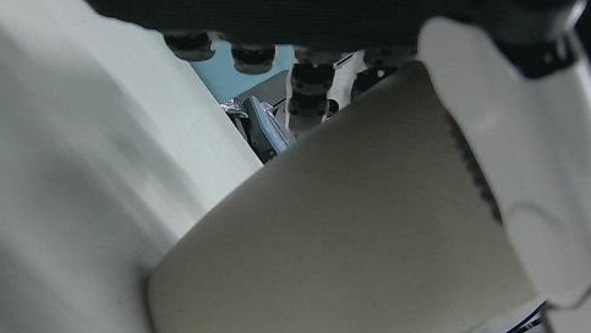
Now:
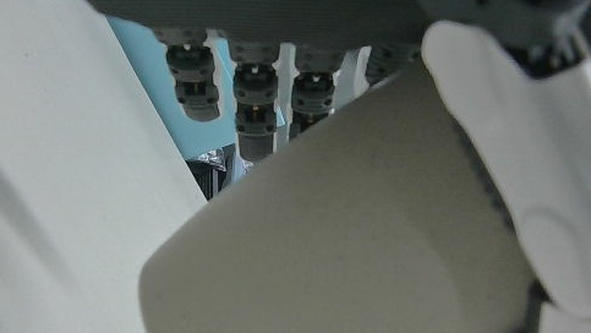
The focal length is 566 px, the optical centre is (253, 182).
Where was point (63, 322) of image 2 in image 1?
hidden
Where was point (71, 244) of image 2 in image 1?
[167, 203]
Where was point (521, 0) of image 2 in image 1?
on the gripper
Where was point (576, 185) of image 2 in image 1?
moved
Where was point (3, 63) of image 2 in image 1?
out of view
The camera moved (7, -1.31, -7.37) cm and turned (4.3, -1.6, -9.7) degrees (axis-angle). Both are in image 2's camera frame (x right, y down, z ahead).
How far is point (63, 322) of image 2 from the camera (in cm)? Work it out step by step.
Match in image 1: hidden, so can't triangulate
Depth by eye ~ 28.1 cm
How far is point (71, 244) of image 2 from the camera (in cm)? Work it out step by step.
Match in image 1: (167, 203)
Lens distortion: small
Corrected for the turn = (167, 203) rotated by (-4.3, 1.6, 9.7) degrees = (177, 232)
Shift in x = 177 - 71 = 106 px
Pixels from centre = 177 - 253 = -76 px
Depth = (focal length * move right - pixels from centre * move ahead) / shift = (566 * 7 - (-76) * (-7.37)) / 106 = (3962 - 560.12) / 106 = 3401.88 / 106 = 32.1 cm
